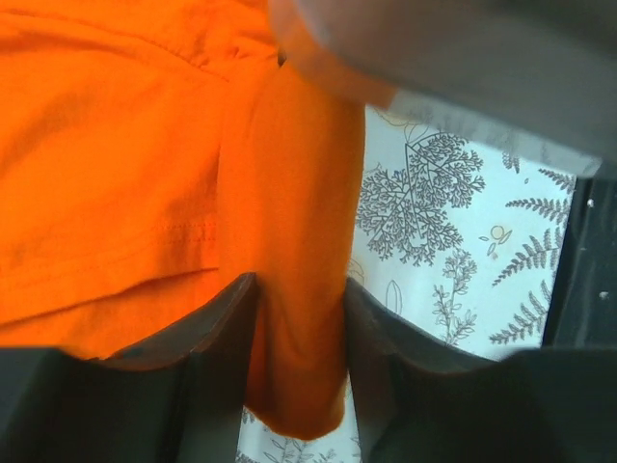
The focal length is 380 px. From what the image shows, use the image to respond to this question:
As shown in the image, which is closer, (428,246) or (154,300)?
(154,300)

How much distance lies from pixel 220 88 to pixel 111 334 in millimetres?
121

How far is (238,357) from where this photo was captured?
103 millimetres

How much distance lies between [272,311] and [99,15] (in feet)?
0.50

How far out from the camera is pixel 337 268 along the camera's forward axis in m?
0.13

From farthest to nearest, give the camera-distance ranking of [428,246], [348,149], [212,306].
[428,246]
[348,149]
[212,306]

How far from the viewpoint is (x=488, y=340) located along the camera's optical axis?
19.6cm

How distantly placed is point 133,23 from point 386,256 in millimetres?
160

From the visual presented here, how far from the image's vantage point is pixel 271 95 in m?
0.14

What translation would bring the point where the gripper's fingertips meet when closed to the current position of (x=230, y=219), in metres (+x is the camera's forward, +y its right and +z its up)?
(0.001, -0.026, 0.024)

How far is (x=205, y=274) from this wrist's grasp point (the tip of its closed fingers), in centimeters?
4.6

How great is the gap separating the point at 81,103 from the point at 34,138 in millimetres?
26

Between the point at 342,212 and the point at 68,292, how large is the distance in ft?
0.39

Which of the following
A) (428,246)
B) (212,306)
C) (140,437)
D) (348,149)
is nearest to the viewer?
(140,437)

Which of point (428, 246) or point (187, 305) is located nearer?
point (187, 305)

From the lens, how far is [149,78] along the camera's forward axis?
0.562 ft

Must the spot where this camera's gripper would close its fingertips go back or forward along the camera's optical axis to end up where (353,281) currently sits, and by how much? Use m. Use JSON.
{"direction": "back", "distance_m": 0.019}

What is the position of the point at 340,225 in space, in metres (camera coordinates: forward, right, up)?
(0.131, 0.014, 0.003)

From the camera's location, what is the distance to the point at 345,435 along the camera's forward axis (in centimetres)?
18.5

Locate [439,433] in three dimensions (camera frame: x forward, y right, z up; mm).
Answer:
(50, 18, -26)

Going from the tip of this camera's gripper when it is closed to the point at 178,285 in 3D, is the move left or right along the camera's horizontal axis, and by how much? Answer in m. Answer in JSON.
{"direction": "left", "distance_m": 0.053}

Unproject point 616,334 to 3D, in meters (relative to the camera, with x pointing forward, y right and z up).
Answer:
(0.205, 0.173, -0.054)

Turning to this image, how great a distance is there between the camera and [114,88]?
169 mm

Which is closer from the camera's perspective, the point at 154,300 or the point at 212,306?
the point at 212,306

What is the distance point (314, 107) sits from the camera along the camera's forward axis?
0.13 metres

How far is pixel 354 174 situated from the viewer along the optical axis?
0.436 feet

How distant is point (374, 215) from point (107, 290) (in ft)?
0.42
